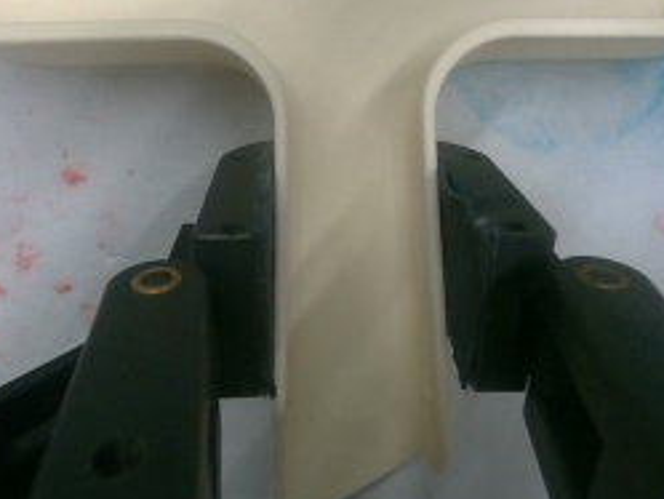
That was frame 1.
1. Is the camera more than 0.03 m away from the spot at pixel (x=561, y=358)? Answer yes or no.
yes
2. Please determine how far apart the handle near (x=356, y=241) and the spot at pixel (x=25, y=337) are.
0.065 m
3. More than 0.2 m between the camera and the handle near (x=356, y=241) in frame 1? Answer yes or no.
no
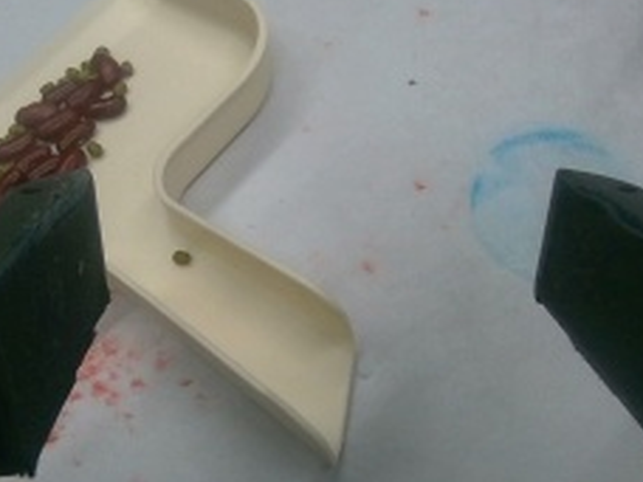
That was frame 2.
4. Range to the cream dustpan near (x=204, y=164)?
0.186 m
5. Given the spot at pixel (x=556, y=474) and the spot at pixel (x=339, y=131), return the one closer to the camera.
the spot at pixel (x=556, y=474)
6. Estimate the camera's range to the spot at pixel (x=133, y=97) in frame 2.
0.210 m
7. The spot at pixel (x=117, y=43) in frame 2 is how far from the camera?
0.228 m
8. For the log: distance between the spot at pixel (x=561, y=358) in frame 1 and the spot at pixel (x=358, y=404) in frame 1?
0.041 m
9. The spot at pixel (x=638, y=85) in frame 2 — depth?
0.181 m
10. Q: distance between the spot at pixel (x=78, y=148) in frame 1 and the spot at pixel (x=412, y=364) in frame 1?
0.074 m
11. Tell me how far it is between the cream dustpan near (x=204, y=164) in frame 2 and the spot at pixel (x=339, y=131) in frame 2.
0.043 m
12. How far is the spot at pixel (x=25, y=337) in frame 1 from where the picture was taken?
0.108 m
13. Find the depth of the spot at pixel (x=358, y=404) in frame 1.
0.098 m
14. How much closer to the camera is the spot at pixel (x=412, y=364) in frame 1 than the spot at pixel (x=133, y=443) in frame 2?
0.051 m
